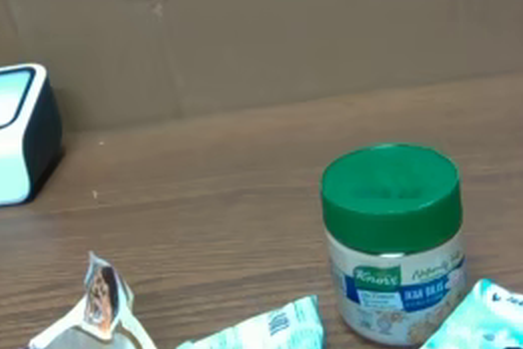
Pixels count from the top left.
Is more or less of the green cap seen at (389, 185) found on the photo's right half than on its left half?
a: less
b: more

b

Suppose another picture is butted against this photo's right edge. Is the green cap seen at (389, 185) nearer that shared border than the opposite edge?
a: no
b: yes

b

